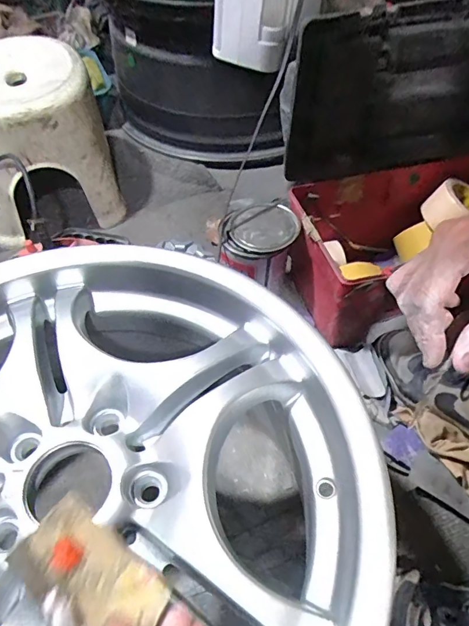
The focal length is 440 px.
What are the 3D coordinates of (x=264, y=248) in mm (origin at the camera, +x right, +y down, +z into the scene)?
(40, -85, 597)

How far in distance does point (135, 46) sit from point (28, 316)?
0.614 meters

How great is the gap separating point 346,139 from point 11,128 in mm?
470

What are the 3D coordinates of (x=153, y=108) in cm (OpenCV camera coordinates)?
(-15.8, -39.5, 86.4)

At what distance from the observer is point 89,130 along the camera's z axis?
2.239 ft

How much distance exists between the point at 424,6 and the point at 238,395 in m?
0.501

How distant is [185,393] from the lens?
37.1 cm

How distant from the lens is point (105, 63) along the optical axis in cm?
102.6

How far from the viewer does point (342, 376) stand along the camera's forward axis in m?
0.374

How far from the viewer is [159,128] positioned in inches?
34.70

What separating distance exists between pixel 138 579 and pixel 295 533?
0.318 metres

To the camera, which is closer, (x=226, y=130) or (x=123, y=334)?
(x=123, y=334)

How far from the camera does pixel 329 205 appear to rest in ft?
2.193

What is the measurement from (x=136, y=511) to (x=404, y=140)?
1.969 feet

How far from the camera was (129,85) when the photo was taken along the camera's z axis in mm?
891

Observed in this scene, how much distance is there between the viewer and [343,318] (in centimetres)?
59.9

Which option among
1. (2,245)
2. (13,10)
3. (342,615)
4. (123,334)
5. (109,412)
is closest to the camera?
(342,615)

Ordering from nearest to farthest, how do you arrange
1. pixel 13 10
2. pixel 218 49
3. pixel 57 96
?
pixel 218 49, pixel 57 96, pixel 13 10

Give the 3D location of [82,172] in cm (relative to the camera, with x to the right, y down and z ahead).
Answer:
(-24.6, -22.5, 70.7)

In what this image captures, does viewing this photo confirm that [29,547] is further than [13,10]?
No

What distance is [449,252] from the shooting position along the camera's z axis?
300 mm

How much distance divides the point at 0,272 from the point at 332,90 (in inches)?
17.71
